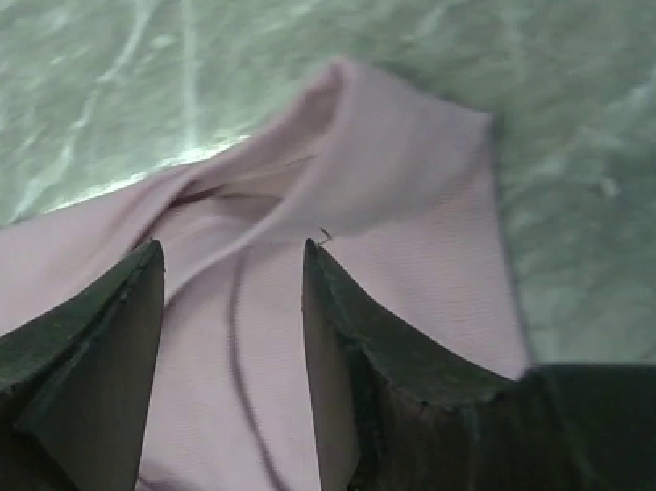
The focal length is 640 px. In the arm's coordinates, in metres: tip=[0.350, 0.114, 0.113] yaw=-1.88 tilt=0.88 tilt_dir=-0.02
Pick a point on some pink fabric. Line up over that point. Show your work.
Pink fabric: pixel (374, 161)
Spot straight below the gripper: (323, 221)
Error right in the image ~ 0.019 m
Error up in the image ~ 0.023 m
Image right, in the arm's axes = (cos(yaw), sin(yaw)) = (cos(-1.88), sin(-1.88)) = (-0.304, -0.953)
Image up, in the arm's axes = (-sin(yaw), cos(yaw)) = (0.953, -0.304)
Move = error right * image right + error up * image up = 0.019 * (-0.304, -0.953) + 0.023 * (0.953, -0.304) = (0.016, -0.025) m
Goal = tip + move = (0.350, 0.114) + (0.016, -0.025) = (0.366, 0.089) m
Distance to move = sqrt(0.016**2 + (-0.025)**2) = 0.030 m
Lined up already (within 0.02 m)? 0.030 >= 0.02, so no
